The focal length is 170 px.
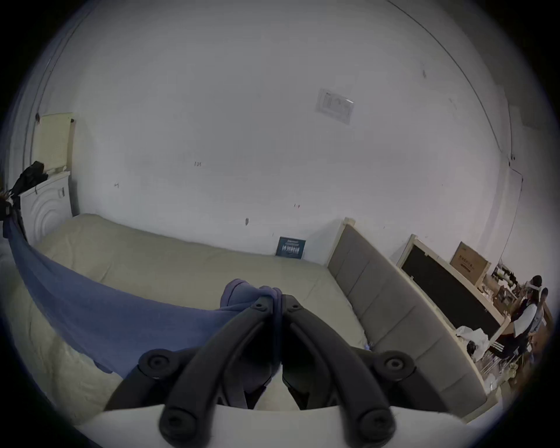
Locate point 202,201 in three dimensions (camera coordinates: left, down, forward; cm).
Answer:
(44.7, -13.1, 88.8)

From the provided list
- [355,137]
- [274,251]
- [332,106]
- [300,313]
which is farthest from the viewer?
[274,251]

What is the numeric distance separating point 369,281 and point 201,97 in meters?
1.248

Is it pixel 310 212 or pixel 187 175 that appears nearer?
pixel 187 175

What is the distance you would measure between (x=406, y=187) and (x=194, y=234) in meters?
1.567

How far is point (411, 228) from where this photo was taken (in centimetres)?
120.6

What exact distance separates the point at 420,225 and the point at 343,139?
114.3 cm

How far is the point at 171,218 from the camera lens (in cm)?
88.9

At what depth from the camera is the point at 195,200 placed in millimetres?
878

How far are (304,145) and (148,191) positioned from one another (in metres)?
0.977

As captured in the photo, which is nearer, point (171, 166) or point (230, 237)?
point (171, 166)

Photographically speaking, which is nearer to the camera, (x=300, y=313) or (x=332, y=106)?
(x=300, y=313)

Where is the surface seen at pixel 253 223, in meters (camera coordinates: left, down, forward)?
(0.162, -0.005, 0.986)

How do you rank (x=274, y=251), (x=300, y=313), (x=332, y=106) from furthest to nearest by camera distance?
(x=274, y=251) > (x=332, y=106) > (x=300, y=313)

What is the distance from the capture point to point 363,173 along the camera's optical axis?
94.5 cm

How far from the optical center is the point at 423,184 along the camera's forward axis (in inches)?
40.95

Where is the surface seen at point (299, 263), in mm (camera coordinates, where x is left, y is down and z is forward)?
(-126, 248, 1028)

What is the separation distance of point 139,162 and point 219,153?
530 millimetres

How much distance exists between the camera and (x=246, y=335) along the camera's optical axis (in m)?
0.064

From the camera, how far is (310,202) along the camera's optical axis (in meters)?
0.981

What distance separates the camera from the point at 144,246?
28.74 inches

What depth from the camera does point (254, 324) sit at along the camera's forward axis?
73 mm

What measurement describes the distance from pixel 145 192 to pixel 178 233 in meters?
0.347
